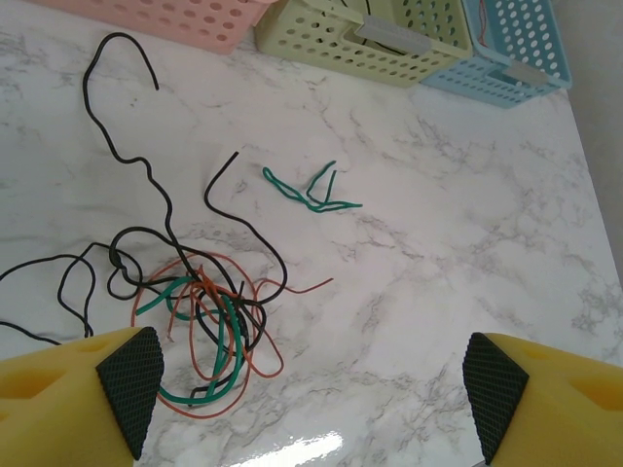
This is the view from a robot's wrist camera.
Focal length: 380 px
Alignment to the green basket at (401, 41), two components please: lateral and vertical. Use cm.
Answer: right 7.3 cm; up 5.8 cm
Alignment to the pink basket at (210, 24), two components please: lateral and vertical. Use cm.
Answer: left 8.1 cm; up 7.1 cm
Tell me how much farther the gripper must advance to line up with the green basket at (401, 41). Use cm.
Answer: around 29.9 cm
